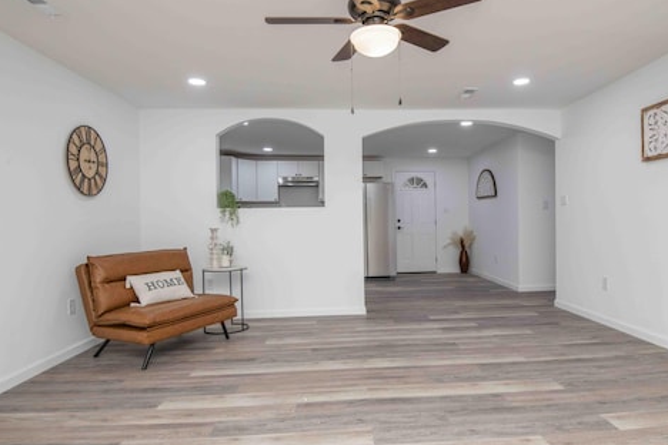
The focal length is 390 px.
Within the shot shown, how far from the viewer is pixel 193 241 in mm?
4575

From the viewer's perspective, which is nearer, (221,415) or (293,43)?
(221,415)

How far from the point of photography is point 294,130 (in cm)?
581

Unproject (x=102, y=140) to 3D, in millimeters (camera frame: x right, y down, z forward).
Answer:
(-2156, -774, 3953)

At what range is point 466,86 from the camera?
3651mm

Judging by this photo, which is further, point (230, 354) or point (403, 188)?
point (403, 188)

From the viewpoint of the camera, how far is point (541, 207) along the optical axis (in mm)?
5818

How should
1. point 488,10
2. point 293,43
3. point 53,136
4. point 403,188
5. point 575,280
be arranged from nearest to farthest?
point 488,10
point 293,43
point 53,136
point 575,280
point 403,188

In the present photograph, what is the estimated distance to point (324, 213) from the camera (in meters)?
4.61

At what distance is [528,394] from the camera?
2316mm

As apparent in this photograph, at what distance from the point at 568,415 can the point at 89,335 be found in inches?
153

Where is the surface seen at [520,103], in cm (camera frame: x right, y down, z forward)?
(211, -134, 419)

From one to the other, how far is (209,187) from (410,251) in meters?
4.77

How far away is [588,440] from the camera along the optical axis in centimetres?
179

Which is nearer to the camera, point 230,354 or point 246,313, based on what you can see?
point 230,354

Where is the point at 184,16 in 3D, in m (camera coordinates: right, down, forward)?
(-0.90, -1.27, 2.53)

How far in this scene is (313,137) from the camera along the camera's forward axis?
6272mm

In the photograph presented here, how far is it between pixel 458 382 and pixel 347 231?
7.80 feet

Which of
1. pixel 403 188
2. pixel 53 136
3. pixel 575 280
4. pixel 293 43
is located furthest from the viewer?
pixel 403 188

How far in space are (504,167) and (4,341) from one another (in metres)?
6.40

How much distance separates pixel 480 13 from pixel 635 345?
2963 mm

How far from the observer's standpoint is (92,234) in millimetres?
3810

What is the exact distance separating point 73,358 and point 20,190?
56.0 inches
